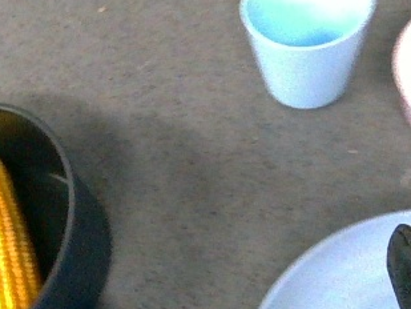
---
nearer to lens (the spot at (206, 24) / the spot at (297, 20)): The spot at (297, 20).
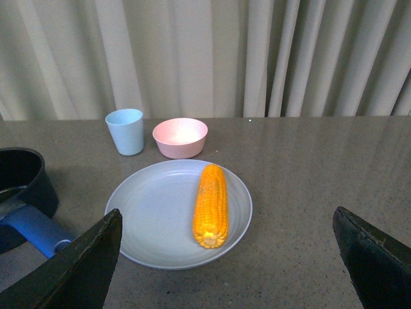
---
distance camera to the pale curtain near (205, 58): 0.613 metres.
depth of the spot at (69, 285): 0.067 metres.
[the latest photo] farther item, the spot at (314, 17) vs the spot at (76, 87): The spot at (76, 87).
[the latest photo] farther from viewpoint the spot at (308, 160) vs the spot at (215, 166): The spot at (308, 160).
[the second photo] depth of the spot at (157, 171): 0.475 metres.
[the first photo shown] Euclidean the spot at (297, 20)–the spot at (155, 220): 0.169 metres.
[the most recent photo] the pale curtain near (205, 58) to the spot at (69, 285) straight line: 0.611 metres.
